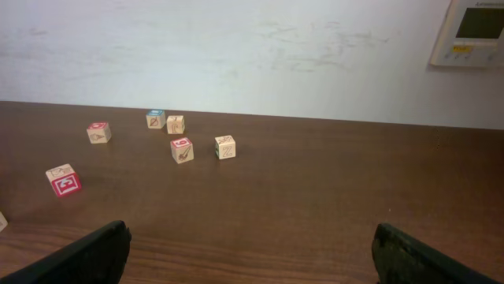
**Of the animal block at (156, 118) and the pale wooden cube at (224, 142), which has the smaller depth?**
the pale wooden cube

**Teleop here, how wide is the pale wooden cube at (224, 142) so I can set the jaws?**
around 35 mm

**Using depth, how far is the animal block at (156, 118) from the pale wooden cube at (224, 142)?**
around 189 mm

